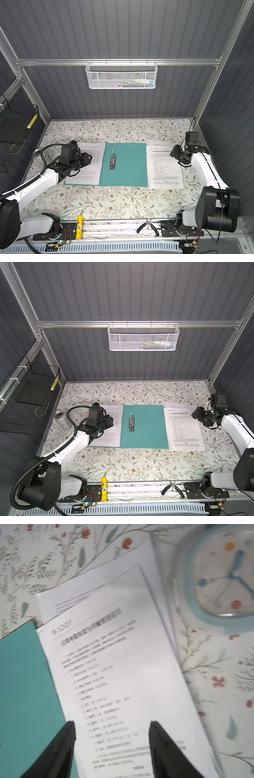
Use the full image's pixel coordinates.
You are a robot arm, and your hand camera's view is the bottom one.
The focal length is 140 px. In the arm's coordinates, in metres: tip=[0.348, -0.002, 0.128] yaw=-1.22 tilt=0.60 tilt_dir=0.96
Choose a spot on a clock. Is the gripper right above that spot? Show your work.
Clock: pixel (240, 574)
Where the gripper would land: (140, 686)
Gap right in the picture ≈ 0.100 m
Gap up in the picture ≈ 0.114 m
Picture right, in the arm's axes = (cos(yaw), sin(yaw)) = (cos(-1.22), sin(-1.22)) = (0.344, -0.939)
Picture up, in the arm's axes = (-sin(yaw), cos(yaw)) = (0.939, 0.344)
Move = gap right * picture right + gap up * picture up = 0.100 * (0.344, -0.939) + 0.114 * (0.939, 0.344) = (0.141, -0.055) m
Target = tip + move = (0.348, -0.002) + (0.141, -0.055) = (0.489, -0.057) m
Distance to move = sqrt(0.141^2 + (-0.055)^2) = 0.151 m
Lined up (within 0.02 m)? 0.151 >= 0.02, so no
